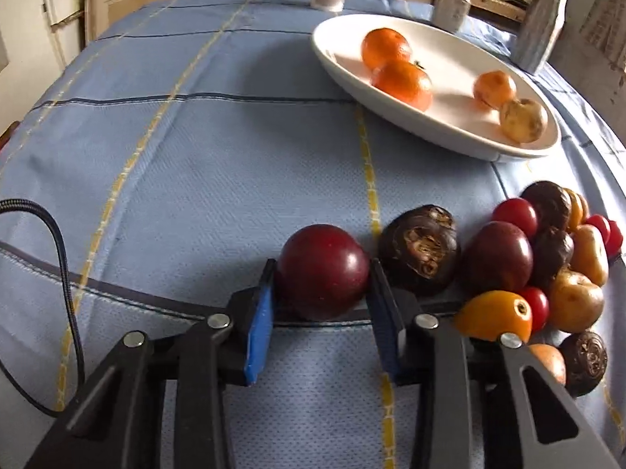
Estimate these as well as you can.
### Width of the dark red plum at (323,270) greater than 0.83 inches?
yes

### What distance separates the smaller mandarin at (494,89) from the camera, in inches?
8.2 inches

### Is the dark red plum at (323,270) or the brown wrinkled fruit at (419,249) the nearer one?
the dark red plum

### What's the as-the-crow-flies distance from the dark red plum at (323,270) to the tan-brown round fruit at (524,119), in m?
0.207 metres

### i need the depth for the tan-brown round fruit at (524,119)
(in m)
0.185 metres

